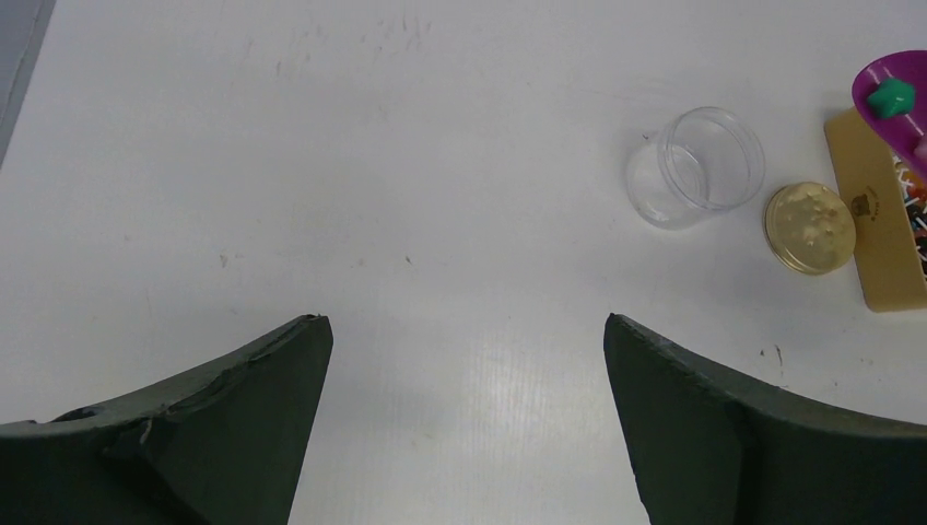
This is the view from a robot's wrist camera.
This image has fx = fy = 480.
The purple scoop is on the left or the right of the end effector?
right
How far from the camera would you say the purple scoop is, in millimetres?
272 millimeters
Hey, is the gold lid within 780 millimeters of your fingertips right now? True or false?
true
